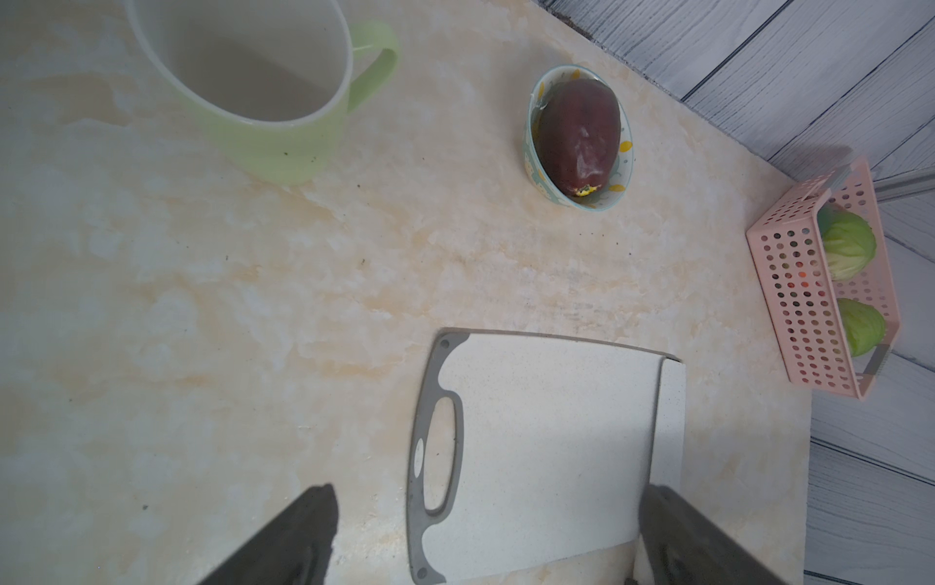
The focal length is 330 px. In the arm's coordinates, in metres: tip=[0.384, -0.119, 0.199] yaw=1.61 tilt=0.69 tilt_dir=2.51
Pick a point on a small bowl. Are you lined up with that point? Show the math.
Small bowl: at (595, 202)
Where the gripper would land, going straight down: (370, 385)
Gap right in the image ~ 0.194 m
Gap up in the image ~ 0.152 m
Image right, in the arm's axes = (cos(yaw), sin(yaw)) = (cos(1.61), sin(1.61)) = (-0.039, 0.999)
Image up, in the arm's axes = (-sin(yaw), cos(yaw)) = (-0.999, -0.039)
Move = gap right * image right + gap up * image up = 0.194 * (-0.039, 0.999) + 0.152 * (-0.999, -0.039) = (-0.159, 0.188) m
Goal = tip + move = (0.384, -0.119) + (-0.159, 0.188) = (0.225, 0.069) m
Distance to move = sqrt((-0.159)**2 + 0.188**2) = 0.246 m
Lined up (within 0.02 m)? 0.246 >= 0.02, so no
